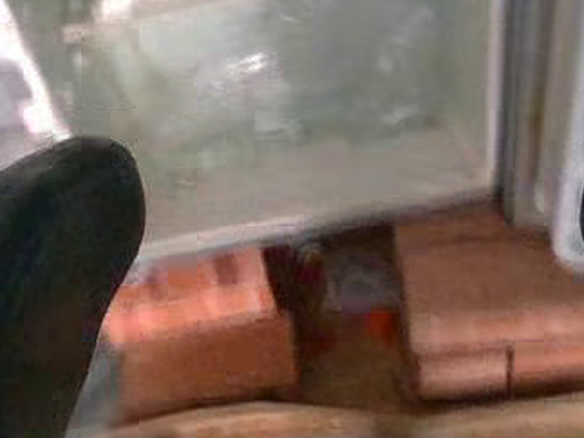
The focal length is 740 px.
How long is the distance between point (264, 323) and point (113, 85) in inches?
13.26

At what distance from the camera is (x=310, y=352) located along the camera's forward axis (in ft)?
3.12

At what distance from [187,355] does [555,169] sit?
19.58 inches

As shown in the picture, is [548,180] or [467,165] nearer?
[548,180]

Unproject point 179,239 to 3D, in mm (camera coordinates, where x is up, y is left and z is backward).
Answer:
(-21, 118, -793)

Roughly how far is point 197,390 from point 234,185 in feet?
0.80

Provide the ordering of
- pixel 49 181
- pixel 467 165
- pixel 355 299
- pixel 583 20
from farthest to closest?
pixel 355 299 > pixel 467 165 > pixel 583 20 > pixel 49 181

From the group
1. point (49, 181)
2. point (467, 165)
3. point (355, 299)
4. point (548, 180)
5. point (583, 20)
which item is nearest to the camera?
point (49, 181)

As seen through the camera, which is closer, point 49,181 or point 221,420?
point 49,181

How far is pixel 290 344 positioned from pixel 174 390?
0.14m

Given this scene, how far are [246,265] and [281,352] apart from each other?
11.9 centimetres

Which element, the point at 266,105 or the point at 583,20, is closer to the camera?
the point at 583,20

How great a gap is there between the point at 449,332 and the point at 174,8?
41.2 centimetres

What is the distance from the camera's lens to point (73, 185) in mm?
82

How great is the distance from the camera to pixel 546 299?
0.73m

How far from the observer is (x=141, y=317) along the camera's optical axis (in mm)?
880

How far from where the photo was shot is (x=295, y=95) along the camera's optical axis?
0.77m

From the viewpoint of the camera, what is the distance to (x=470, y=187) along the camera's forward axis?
0.77 metres

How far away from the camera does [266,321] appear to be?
911mm

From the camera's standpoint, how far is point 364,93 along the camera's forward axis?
2.552 feet

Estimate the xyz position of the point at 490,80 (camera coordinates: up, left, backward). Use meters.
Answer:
(0.127, -0.184, -0.664)

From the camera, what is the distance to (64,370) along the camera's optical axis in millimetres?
83

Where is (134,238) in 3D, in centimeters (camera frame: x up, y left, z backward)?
(-0.3, 2.2, -10.7)
